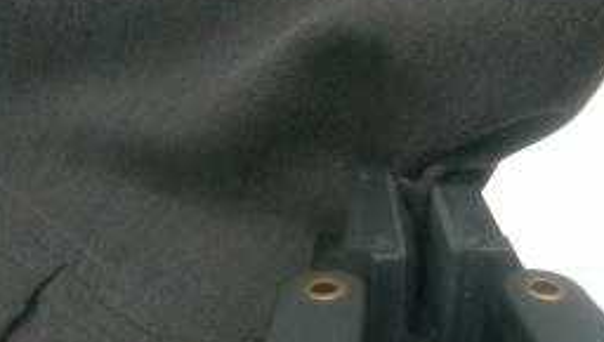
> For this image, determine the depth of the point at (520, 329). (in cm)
The estimated depth of the point at (520, 329) from the camera is 6.2 cm.
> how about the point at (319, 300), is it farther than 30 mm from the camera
Yes
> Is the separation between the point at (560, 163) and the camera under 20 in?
Yes
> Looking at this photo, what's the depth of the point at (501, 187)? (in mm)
The estimated depth of the point at (501, 187) from the camera is 258 mm.
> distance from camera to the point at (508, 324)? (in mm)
The point at (508, 324) lies at roughly 66 mm from the camera.
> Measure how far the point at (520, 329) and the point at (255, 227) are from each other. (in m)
Between the point at (520, 329) and the point at (255, 227), the distance is 0.070 m.
